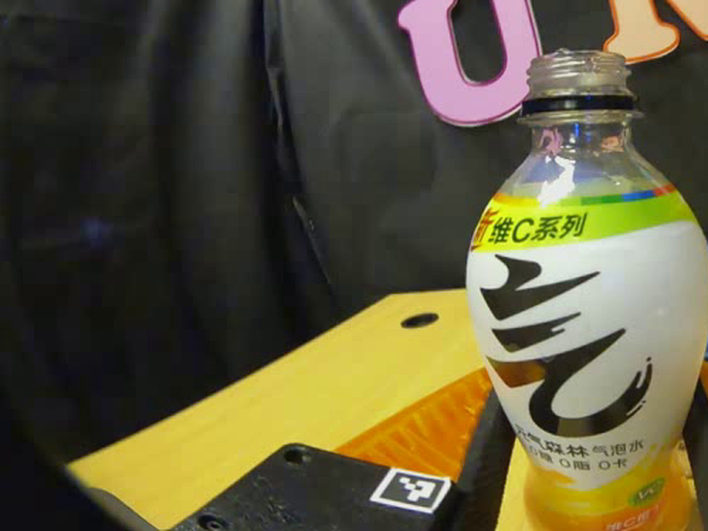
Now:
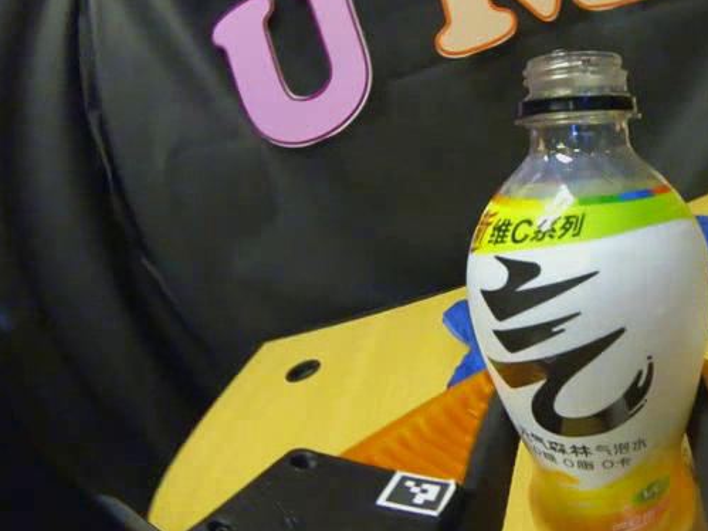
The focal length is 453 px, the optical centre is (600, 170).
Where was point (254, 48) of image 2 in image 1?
[437, 34]
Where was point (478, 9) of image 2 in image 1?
[645, 22]
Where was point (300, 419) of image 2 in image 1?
[398, 357]
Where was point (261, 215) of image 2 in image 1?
[417, 182]
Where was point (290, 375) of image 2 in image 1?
[405, 323]
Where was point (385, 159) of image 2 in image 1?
hidden
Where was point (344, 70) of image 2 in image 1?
[517, 63]
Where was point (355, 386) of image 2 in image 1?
[460, 342]
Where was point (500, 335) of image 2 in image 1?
on the gripper
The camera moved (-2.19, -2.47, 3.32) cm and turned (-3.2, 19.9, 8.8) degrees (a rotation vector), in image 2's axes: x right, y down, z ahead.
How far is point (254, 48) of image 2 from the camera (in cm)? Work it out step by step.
Same point in image 1: (437, 34)
Lens distortion: too large to triangulate
Depth by eye ≈ 51.2 cm
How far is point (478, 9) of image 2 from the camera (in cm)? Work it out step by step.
Same point in image 1: (645, 22)
Lens distortion: too large to triangulate
Depth by eye ≈ 55.6 cm
